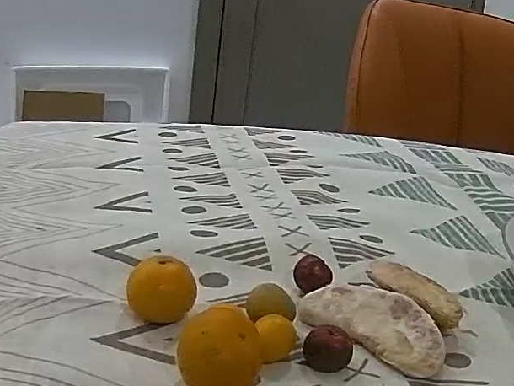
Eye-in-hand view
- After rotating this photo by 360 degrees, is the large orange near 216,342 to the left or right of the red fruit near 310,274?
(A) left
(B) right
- (A) left
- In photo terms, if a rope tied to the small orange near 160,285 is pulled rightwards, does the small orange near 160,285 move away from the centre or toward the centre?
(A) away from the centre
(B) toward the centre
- (B) toward the centre
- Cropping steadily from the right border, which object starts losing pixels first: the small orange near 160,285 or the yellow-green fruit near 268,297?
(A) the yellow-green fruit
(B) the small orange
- (A) the yellow-green fruit
